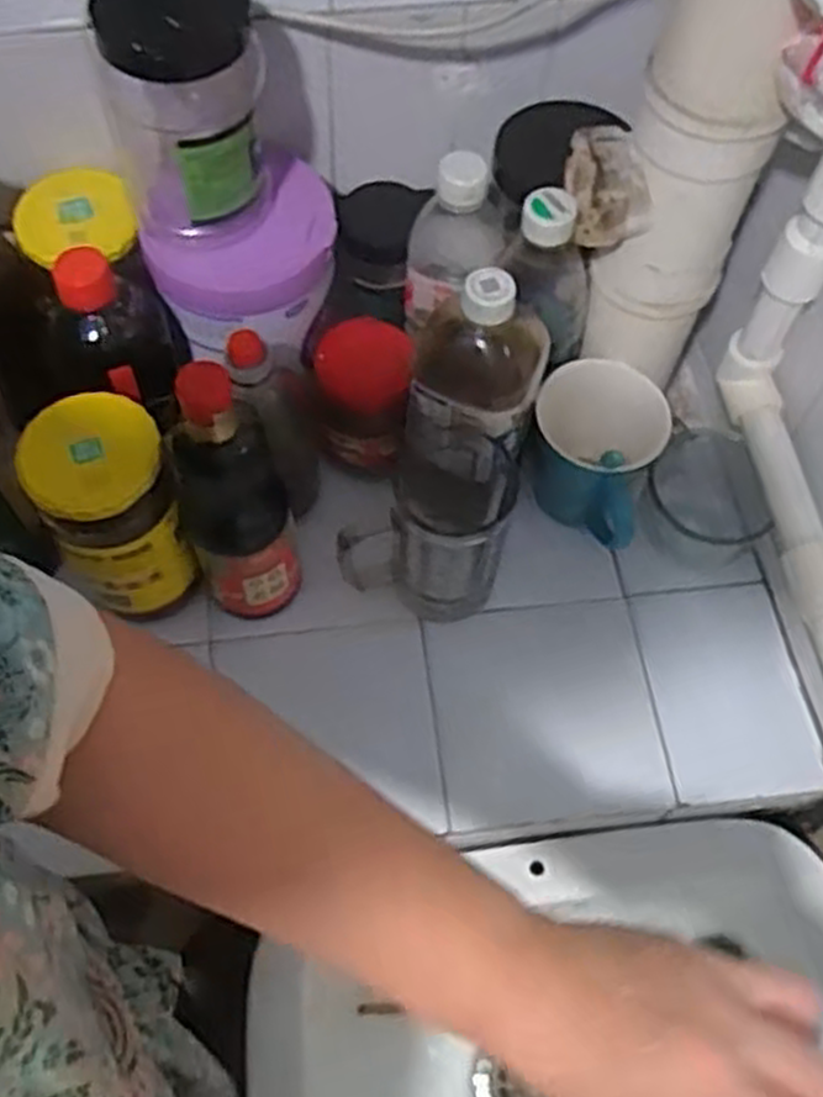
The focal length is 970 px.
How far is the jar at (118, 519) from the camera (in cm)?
62.0
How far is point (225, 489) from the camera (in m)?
0.57
